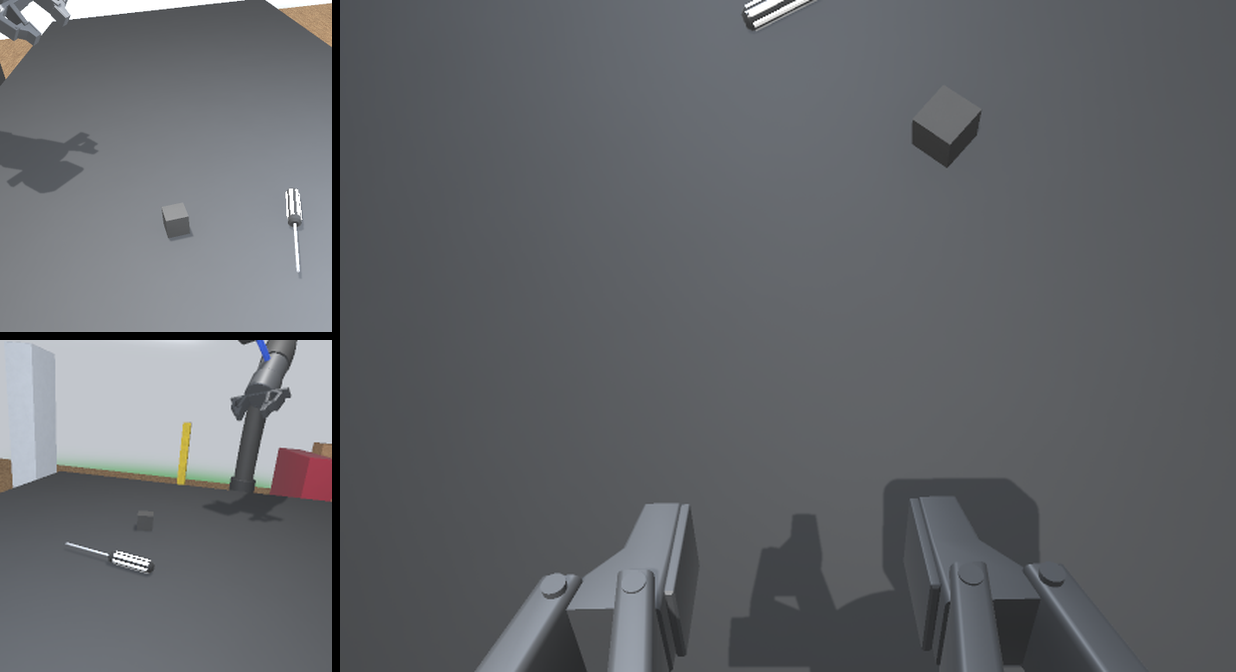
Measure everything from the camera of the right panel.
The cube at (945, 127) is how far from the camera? 36.4 cm
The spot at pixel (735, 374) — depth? 38.5 cm
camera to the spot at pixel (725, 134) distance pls 42.6 cm
